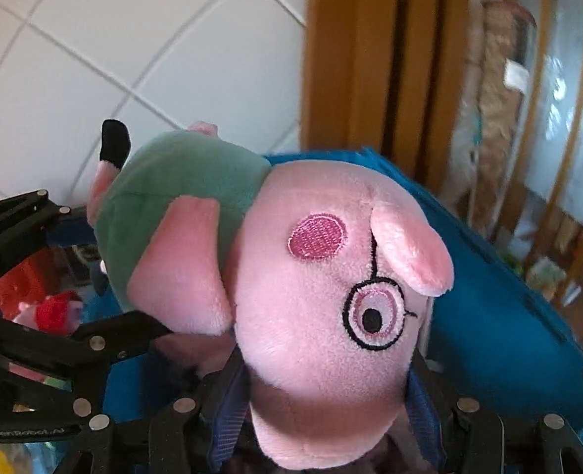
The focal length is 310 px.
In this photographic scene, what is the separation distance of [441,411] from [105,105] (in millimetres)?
821

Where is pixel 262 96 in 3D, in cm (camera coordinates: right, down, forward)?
(-8.4, -36.7, 73.9)

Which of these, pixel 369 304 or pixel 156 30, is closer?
pixel 369 304

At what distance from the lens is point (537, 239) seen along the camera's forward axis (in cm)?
97.4

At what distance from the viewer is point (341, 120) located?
0.741 metres

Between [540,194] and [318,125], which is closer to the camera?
[318,125]

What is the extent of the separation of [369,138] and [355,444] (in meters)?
0.773

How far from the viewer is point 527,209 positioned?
3.739ft

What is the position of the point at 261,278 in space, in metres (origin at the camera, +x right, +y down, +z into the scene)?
(-0.009, 0.013, 0.094)

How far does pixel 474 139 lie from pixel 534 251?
23.11 inches

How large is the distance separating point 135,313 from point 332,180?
0.088 m

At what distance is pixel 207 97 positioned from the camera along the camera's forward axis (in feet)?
2.272

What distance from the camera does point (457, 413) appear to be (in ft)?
0.209

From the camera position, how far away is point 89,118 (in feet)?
1.946

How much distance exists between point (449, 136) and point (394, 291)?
94.3 centimetres

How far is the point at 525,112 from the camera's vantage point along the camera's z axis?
0.842 meters

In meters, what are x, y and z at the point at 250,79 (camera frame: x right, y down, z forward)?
(-0.114, -0.403, 0.704)

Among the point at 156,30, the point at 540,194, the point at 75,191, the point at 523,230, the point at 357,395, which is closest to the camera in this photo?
the point at 357,395

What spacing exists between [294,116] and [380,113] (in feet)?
0.763

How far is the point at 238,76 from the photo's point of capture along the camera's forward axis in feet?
2.265

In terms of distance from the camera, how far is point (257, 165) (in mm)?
111

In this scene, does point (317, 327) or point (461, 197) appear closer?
point (317, 327)

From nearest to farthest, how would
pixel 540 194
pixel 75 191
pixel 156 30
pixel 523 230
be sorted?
pixel 156 30 → pixel 75 191 → pixel 540 194 → pixel 523 230
